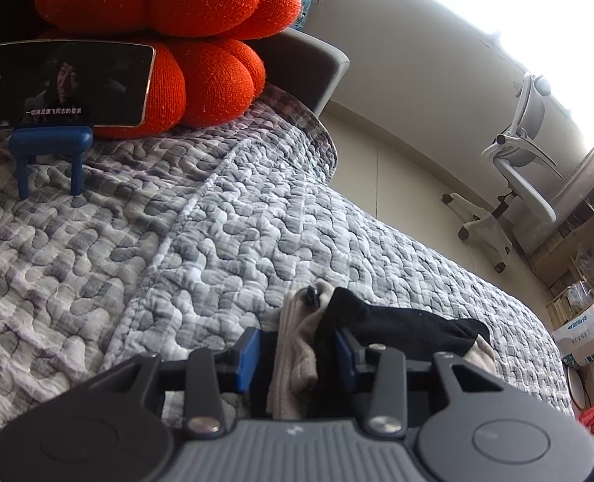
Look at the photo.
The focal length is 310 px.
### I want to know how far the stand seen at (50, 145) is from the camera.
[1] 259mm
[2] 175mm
2

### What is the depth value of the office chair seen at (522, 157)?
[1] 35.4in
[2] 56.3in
2

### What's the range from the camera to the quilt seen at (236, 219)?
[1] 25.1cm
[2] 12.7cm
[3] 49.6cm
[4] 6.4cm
1

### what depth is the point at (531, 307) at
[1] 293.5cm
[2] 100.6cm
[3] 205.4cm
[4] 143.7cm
4

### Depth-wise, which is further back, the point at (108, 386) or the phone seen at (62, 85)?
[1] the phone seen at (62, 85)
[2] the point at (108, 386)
1

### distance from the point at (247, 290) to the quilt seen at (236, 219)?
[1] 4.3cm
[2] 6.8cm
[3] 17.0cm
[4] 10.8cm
2

